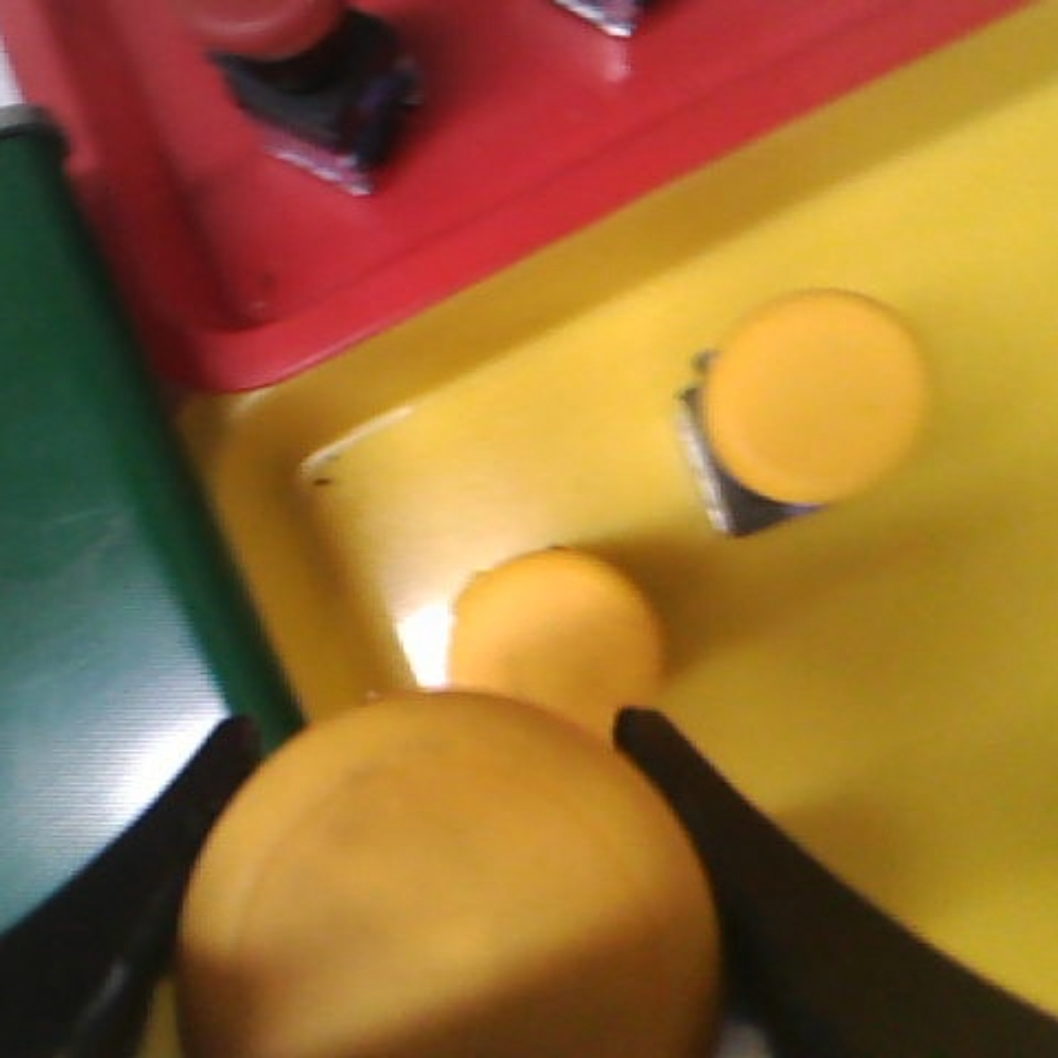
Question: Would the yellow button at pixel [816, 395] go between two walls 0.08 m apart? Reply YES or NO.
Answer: YES

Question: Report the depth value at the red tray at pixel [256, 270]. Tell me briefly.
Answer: 0.282 m.

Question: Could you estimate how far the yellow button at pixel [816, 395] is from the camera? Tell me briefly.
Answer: Estimated at 0.188 m.

